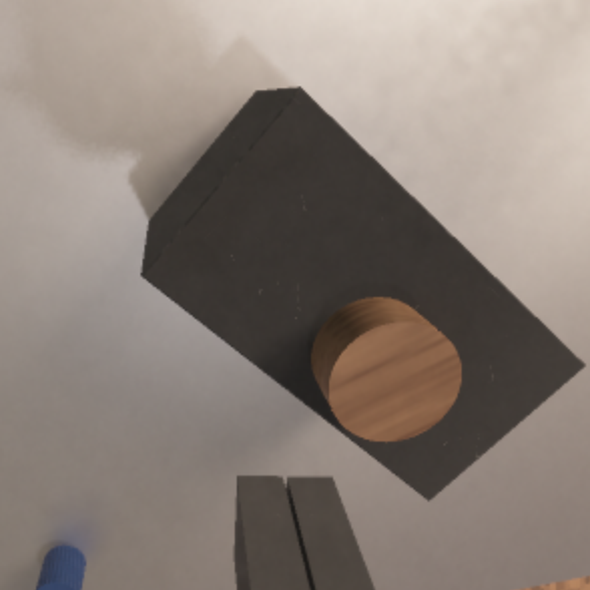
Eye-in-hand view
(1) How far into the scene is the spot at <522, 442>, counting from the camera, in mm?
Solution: Roughly 372 millimetres.
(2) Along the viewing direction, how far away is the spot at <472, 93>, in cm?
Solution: Roughly 29.8 centimetres.
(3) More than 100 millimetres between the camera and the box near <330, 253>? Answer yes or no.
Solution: Yes.
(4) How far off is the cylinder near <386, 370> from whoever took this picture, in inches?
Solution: Roughly 7.7 inches.
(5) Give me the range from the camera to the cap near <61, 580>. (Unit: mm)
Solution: Roughly 306 millimetres.
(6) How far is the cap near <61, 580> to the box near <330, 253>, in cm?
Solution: Roughly 25.1 centimetres.
